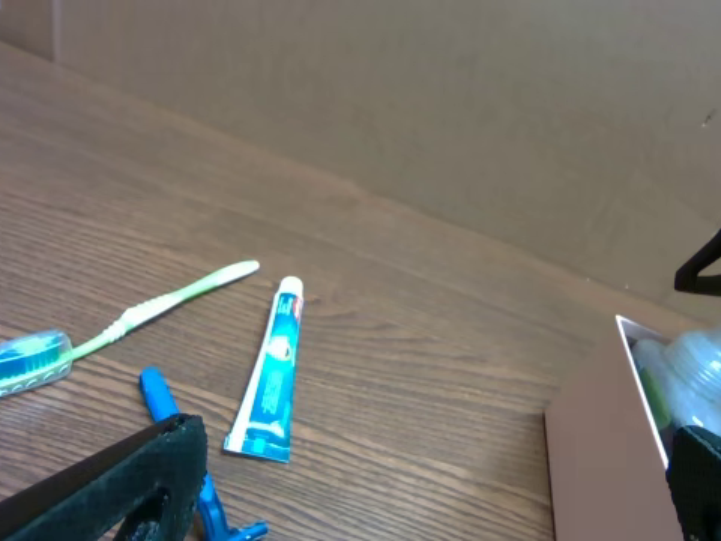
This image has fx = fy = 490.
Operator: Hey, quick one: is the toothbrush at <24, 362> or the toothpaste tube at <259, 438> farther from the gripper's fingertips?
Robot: toothbrush
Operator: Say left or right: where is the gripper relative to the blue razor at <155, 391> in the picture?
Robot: right
